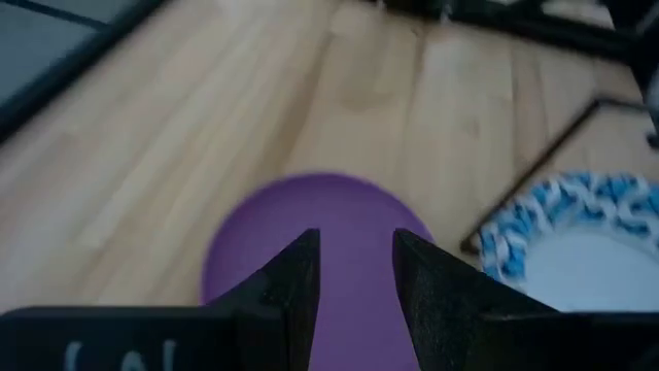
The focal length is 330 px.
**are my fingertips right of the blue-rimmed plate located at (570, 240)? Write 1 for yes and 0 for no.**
0

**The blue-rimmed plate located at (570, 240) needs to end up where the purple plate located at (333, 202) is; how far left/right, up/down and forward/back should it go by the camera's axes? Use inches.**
left 6 in, then up 1 in, then forward 4 in

